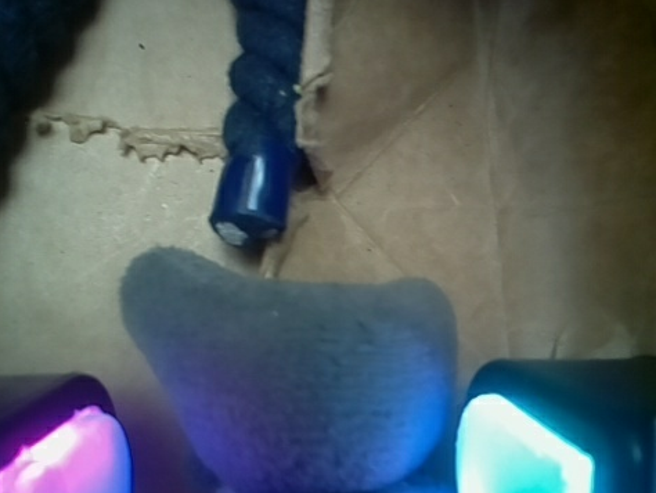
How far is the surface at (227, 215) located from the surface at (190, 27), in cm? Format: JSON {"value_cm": 4.6}
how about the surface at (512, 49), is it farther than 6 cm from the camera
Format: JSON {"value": true}
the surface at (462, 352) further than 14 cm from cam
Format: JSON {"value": false}
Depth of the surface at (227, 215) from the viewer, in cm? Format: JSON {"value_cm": 7.3}
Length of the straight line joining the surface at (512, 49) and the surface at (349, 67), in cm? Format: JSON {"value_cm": 4.0}
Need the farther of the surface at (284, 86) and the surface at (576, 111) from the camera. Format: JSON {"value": "surface at (576, 111)"}
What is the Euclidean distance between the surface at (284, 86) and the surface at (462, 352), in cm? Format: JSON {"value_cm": 6.4}
